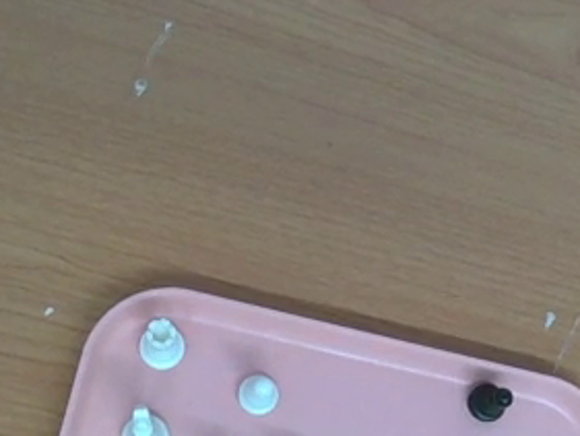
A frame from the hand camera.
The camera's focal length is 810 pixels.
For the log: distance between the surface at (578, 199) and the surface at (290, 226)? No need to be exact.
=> 135 millimeters
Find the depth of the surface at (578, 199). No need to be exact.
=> 373 millimeters
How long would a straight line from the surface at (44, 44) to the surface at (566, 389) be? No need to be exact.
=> 267 millimeters
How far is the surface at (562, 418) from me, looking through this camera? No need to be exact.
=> 330 millimeters
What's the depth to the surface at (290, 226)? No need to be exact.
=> 348 millimeters
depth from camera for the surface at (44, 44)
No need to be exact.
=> 364 millimeters
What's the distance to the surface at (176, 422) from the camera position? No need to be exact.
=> 307 millimeters
